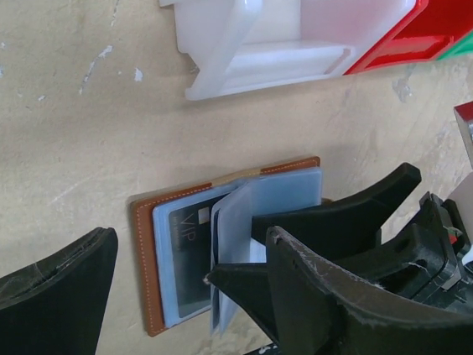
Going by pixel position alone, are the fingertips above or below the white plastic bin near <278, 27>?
below
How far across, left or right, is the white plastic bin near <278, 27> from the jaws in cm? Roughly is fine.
6 right
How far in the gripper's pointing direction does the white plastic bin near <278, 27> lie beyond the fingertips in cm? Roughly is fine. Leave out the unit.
16
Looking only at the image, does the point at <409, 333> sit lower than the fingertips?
yes
